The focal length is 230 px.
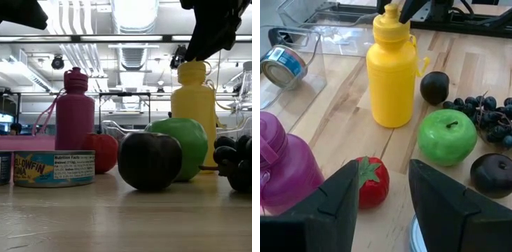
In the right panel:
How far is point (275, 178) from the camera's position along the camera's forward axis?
0.185 m

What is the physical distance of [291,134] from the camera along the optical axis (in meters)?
0.218

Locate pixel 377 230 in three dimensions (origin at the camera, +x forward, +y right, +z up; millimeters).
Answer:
(294, -11, -136)

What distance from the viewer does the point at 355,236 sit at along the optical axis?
0.289m

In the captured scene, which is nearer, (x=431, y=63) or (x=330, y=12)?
(x=431, y=63)

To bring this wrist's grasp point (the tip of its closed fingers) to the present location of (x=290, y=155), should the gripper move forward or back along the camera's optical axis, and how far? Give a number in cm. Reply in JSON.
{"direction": "forward", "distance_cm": 8.6}

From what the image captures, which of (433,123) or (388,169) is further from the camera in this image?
(388,169)

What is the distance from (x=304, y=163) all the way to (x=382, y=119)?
208 millimetres

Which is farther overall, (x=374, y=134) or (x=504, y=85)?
(x=504, y=85)

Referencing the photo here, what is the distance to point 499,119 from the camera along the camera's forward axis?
376 mm

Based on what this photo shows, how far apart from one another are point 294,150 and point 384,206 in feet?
0.540

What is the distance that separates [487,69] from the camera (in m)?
0.506

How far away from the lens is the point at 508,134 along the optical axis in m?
0.349

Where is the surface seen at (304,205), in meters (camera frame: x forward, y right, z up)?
(0.061, -0.023, -0.022)

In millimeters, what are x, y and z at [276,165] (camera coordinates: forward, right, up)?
(186, -94, -34)

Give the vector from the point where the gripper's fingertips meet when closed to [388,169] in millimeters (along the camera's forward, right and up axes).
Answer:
(241, 3, -47)

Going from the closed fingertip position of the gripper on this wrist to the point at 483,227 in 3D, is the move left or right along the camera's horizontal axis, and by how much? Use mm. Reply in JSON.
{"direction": "right", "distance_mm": 23}

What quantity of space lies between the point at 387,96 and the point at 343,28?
40.5cm

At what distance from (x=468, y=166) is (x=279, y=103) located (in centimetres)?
37.6

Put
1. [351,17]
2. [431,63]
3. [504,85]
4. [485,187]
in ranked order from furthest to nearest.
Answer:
[351,17]
[431,63]
[504,85]
[485,187]

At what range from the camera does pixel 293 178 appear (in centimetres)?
19.3

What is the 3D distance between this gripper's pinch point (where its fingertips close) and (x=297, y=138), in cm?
14.1

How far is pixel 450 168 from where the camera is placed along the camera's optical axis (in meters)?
0.351

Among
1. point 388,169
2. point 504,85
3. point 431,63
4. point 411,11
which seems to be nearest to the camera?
point 411,11

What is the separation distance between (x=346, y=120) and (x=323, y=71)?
172 mm

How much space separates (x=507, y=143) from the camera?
1.118 feet

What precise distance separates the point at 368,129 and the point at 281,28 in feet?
1.340
